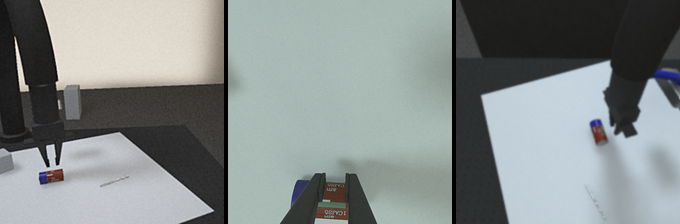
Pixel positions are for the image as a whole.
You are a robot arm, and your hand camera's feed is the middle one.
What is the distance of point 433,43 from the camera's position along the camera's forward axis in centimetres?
11.1

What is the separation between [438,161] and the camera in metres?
0.141

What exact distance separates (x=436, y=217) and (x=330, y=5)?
0.630 feet

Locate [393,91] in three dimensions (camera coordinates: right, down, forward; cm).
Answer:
(3.7, -1.4, 12.3)

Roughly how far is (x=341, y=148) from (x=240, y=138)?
0.077 meters

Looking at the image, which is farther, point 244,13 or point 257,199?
point 257,199

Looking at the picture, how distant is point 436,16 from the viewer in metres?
0.106

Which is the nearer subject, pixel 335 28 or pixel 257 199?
pixel 335 28

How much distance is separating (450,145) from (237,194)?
7.10 inches

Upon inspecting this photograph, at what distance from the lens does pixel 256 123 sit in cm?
13.6

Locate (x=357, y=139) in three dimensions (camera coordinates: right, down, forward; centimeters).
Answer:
(1.4, 2.1, 13.7)

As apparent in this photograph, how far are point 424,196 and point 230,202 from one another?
16.9 cm

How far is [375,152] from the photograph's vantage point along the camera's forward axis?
5.53 inches

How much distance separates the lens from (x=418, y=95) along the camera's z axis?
0.123 m

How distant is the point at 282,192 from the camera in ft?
0.520

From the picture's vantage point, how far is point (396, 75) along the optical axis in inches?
4.69
